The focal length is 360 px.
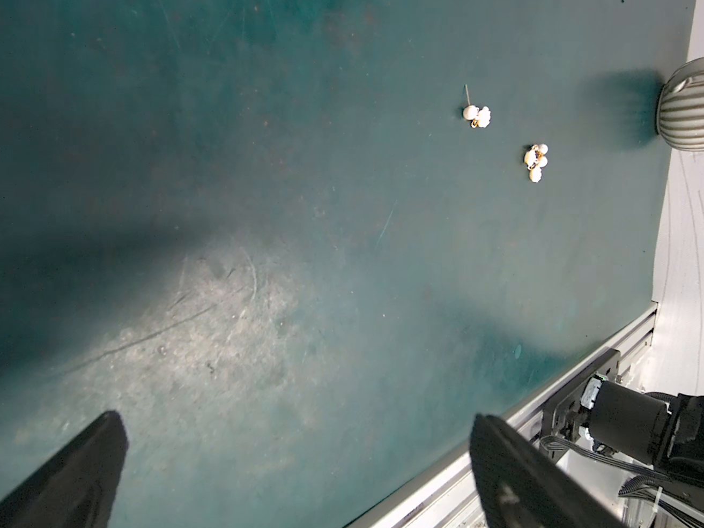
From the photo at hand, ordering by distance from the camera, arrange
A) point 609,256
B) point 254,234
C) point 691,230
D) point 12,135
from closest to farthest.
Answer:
point 12,135 → point 254,234 → point 609,256 → point 691,230

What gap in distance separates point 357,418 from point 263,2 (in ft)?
0.636

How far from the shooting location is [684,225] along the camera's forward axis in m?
0.610

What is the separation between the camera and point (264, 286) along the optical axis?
0.492ft

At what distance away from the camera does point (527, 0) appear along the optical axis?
247 millimetres

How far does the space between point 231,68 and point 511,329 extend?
28.9 cm

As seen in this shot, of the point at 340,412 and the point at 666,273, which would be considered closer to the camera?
the point at 340,412

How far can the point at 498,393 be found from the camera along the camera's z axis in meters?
0.331

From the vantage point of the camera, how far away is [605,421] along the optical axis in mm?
440

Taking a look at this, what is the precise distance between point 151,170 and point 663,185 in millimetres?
683

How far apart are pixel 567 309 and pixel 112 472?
41.5 cm

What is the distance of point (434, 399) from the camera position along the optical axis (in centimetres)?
26.1

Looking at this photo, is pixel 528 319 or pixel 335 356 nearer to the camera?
pixel 335 356

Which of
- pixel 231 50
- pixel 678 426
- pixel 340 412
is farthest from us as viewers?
pixel 678 426

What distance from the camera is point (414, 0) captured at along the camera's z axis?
177 mm

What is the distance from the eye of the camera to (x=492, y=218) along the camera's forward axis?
268 mm

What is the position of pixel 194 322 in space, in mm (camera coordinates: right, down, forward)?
(-60, 21, 132)

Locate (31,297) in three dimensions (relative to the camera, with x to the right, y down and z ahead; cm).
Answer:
(-9.5, 1.0, 9.5)

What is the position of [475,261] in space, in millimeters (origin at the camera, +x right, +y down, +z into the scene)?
(83, -3, 264)

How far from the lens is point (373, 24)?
0.533ft

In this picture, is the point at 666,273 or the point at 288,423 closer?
the point at 288,423

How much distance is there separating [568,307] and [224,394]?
0.369 m

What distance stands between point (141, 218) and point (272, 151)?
56mm
